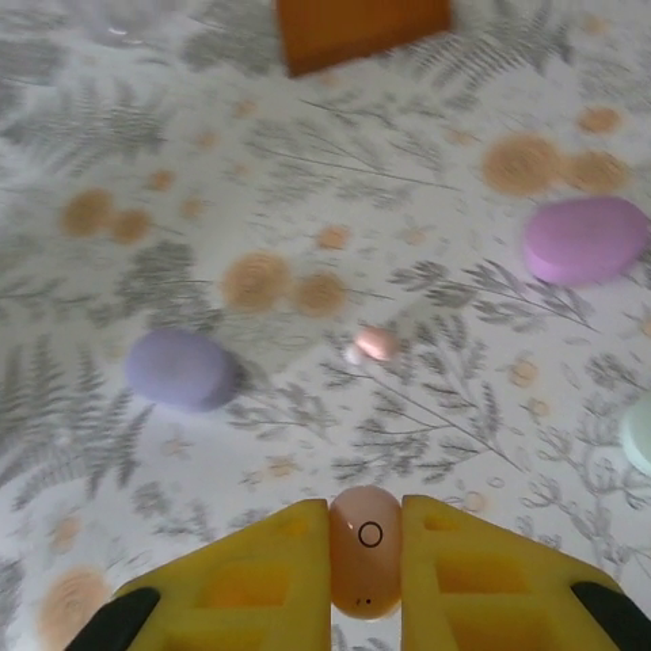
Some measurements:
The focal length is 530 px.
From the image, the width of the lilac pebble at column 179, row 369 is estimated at 4.0 cm.
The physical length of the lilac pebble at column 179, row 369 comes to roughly 6.0 cm.
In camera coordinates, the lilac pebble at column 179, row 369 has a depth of 27.2 cm.
